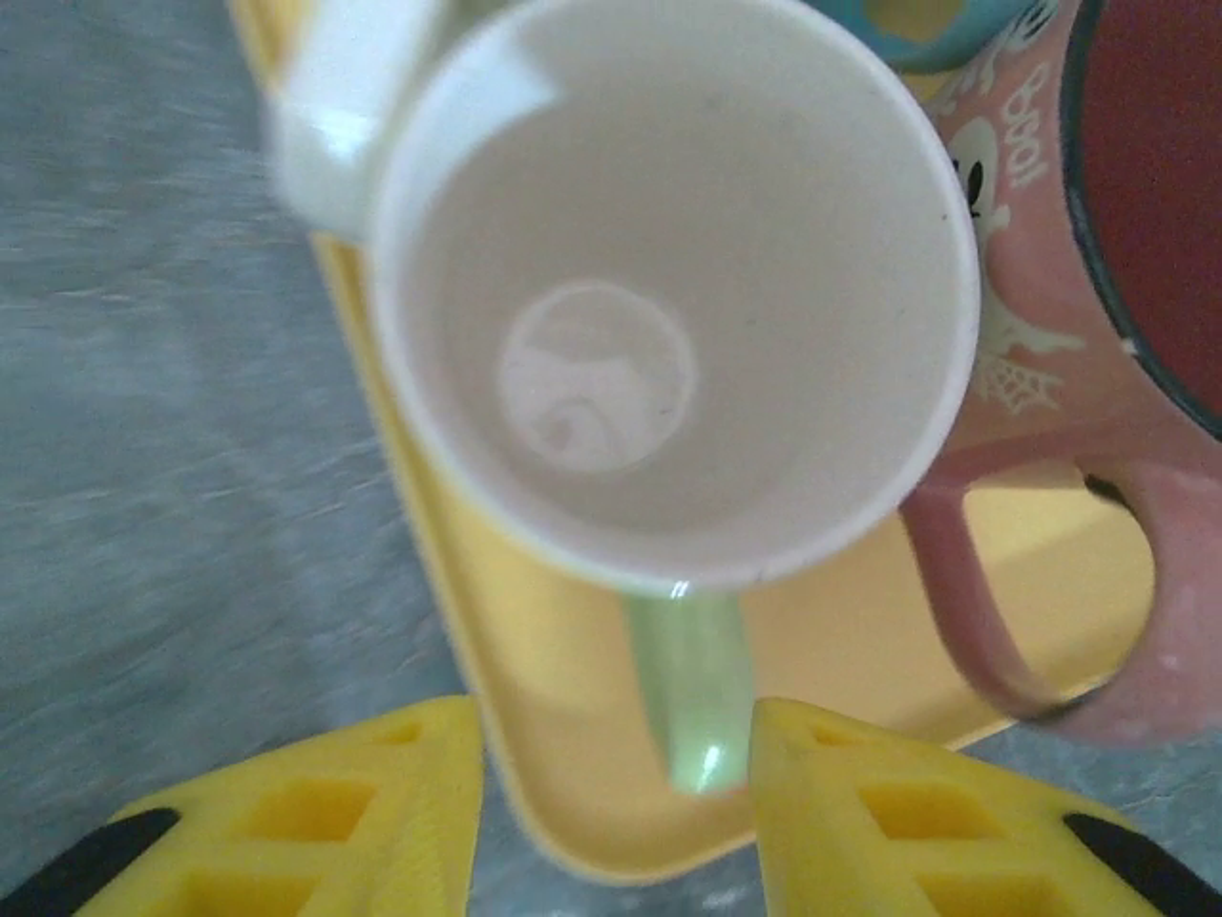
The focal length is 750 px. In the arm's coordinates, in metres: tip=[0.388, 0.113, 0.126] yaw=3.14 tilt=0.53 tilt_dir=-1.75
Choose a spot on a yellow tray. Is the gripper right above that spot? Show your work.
Yellow tray: at (842, 635)
Where the gripper would land: (581, 614)
Error right in the picture ≈ 0.072 m
Error up in the picture ≈ -0.008 m
Picture right, in the arm's axes = (cos(yaw), sin(yaw)) = (cos(3.14), sin(3.14)) = (-1.000, 0.002)
Picture up, in the arm's axes = (-sin(yaw), cos(yaw)) = (-0.002, -1.000)
Move = error right × picture right + error up × picture up = 0.072 × (-1.000, 0.002) + (-0.008) × (-0.002, -1.000) = (-0.072, 0.008) m
Goal = tip + move = (0.388, 0.113) + (-0.072, 0.008) = (0.316, 0.121) m
Distance to move = √((-0.072)² + 0.008²) = 0.072 m
Lined up (within 0.02 m)? 0.072 ≥ 0.02, so no
